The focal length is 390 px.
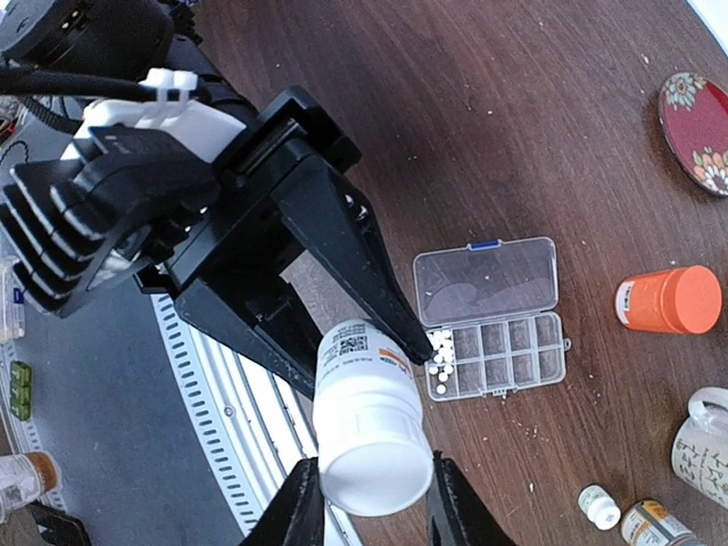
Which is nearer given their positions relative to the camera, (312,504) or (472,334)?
(312,504)

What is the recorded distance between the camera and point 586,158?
34.2 cm

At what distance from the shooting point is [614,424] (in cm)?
31.2

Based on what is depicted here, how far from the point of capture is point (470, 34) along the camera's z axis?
0.372 meters

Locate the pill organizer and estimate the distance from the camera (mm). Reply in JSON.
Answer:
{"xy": [491, 321], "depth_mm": 330}

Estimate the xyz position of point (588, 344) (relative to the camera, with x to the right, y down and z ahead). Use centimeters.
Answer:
(21.0, 7.1, 32.5)

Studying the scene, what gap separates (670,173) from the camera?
326 millimetres

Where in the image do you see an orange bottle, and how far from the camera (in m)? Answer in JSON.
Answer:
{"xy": [669, 300], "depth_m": 0.228}

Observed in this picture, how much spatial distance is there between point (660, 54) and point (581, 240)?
293 millimetres

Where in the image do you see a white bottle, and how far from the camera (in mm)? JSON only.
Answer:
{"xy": [362, 381], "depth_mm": 102}

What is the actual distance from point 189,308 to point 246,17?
0.462 metres

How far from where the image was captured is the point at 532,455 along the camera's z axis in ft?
1.056

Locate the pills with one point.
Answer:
[440,353]

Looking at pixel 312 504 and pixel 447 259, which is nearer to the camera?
pixel 312 504

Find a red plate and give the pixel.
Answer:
(696, 132)

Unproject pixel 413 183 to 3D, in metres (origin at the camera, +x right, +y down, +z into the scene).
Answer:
(0.042, -0.083, 0.364)

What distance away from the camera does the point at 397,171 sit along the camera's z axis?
367mm

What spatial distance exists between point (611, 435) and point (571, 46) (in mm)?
429

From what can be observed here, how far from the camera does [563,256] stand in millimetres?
337

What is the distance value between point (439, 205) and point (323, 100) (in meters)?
0.169

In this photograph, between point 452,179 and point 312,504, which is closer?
point 312,504

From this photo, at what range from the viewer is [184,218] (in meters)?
0.086
